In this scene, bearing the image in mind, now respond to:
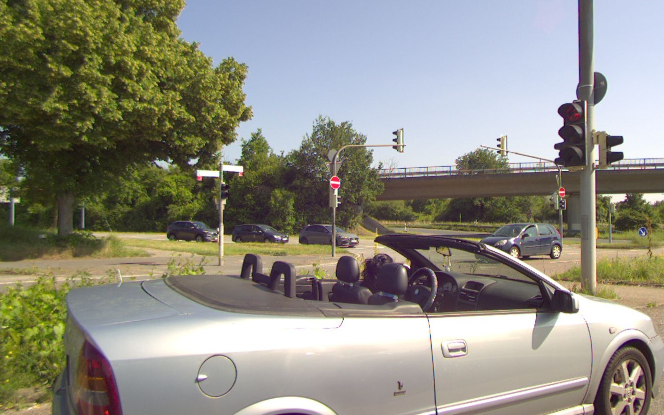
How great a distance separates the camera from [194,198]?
52.9 meters

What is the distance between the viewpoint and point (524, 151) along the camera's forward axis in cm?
3012

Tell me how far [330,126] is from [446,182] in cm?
1631

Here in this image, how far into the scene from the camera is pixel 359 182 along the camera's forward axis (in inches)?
1906

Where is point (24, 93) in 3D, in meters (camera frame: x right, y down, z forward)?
(-10.21, -3.65, 16.59)

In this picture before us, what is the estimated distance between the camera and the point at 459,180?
186 feet

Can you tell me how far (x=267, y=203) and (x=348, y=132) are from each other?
10.9m

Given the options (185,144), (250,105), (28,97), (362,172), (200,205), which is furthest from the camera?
(200,205)

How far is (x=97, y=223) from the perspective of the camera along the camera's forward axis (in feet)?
192

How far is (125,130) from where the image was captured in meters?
20.4

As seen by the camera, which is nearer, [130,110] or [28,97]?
[28,97]

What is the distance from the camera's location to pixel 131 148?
74.0ft

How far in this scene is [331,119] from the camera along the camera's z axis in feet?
161

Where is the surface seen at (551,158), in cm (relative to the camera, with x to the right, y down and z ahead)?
(412, -89, 902)

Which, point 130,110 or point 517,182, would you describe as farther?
point 517,182

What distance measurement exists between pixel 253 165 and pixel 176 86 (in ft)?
112

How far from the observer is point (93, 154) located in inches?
837

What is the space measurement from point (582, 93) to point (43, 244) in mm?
19661

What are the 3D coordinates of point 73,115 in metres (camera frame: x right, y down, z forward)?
(-8.69, -2.98, 16.74)

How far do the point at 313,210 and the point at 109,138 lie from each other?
2838cm

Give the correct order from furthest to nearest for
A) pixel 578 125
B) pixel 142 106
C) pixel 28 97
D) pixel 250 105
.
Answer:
pixel 250 105, pixel 142 106, pixel 28 97, pixel 578 125

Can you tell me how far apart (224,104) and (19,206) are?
57.8m
